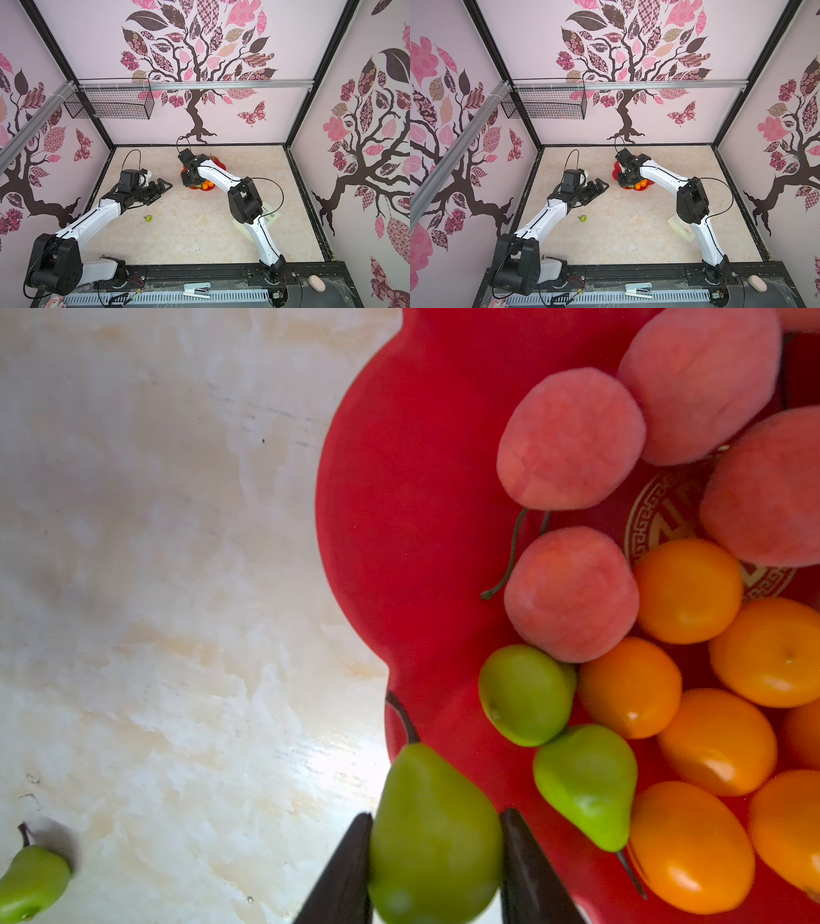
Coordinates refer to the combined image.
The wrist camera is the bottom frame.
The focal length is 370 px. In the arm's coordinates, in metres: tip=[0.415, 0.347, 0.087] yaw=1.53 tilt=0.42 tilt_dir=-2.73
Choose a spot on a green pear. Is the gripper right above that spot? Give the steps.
Green pear: pixel (433, 875)
Going straight down, the gripper lands at: (435, 831)
Offset right in the picture: about 0.004 m
Offset up in the picture: about 0.004 m
Picture right, in the arm's axes = (cos(yaw), sin(yaw)) = (cos(1.53), sin(1.53)) = (0.041, 0.999)
Picture up, in the arm's axes = (-sin(yaw), cos(yaw)) = (-0.999, 0.041)
Move = offset right * picture right + offset up * picture up = 0.004 * (0.041, 0.999) + 0.004 * (-0.999, 0.041) = (-0.004, 0.004) m
New position = tip + move = (0.415, 0.347) + (-0.004, 0.004) = (0.411, 0.351) m
Length of the move = sqrt((-0.004)^2 + 0.004^2) = 0.006 m
Lined up (within 0.02 m)? 0.006 < 0.02, so yes
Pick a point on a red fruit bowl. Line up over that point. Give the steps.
Red fruit bowl: pixel (370, 478)
Going straight down, the gripper lands at: (435, 831)
Offset right in the picture: about -0.024 m
Offset up in the picture: about 0.089 m
Picture right, in the arm's axes = (cos(yaw), sin(yaw)) = (cos(1.53), sin(1.53)) = (0.041, 0.999)
Picture up, in the arm's axes = (-sin(yaw), cos(yaw)) = (-0.999, 0.041)
Move = offset right * picture right + offset up * picture up = -0.024 * (0.041, 0.999) + 0.089 * (-0.999, 0.041) = (-0.090, -0.020) m
New position = tip + move = (0.415, 0.347) + (-0.090, -0.020) = (0.325, 0.327) m
Length of the move = sqrt((-0.090)^2 + (-0.020)^2) = 0.092 m
Lined up already (within 0.02 m)? 0.092 >= 0.02, so no
